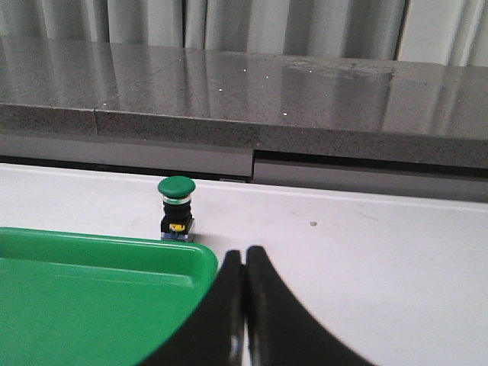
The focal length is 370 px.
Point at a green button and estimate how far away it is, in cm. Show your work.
Position in the image: (177, 186)
Edges: (158, 186), (195, 186)
Size in the image = 195 - 158 = 37 px
Physical size: about 3.8 cm
Depth = focal length * physical size / size in the image = 370 * 3.8 / 37 = 38.0 cm
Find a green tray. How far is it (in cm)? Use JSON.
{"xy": [87, 299], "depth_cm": 34.0}
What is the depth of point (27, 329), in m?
0.307
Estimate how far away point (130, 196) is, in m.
0.508
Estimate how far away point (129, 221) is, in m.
0.456
